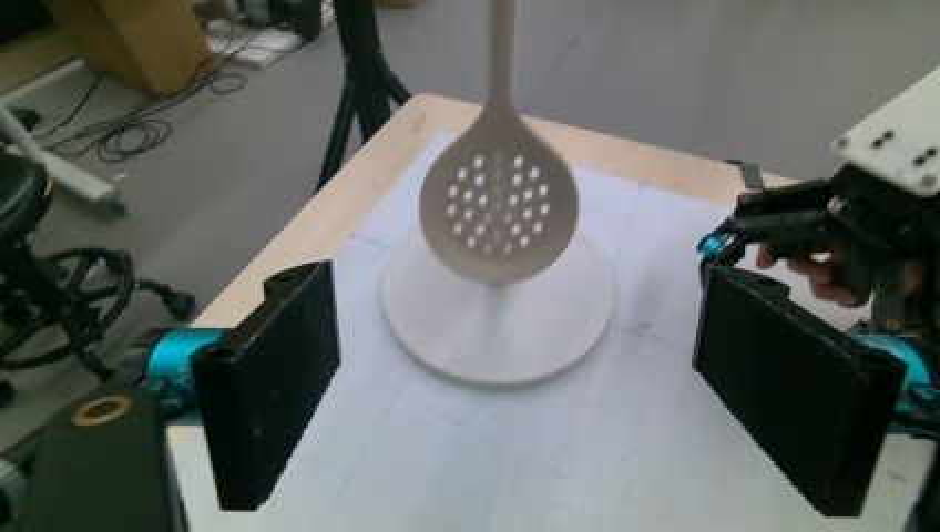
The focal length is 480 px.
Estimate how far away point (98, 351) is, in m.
1.135
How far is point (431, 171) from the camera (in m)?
0.297
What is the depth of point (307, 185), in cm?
152.3
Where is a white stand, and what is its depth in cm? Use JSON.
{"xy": [499, 335], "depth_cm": 39.8}
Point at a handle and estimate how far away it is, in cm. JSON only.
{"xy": [499, 83], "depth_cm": 26.6}
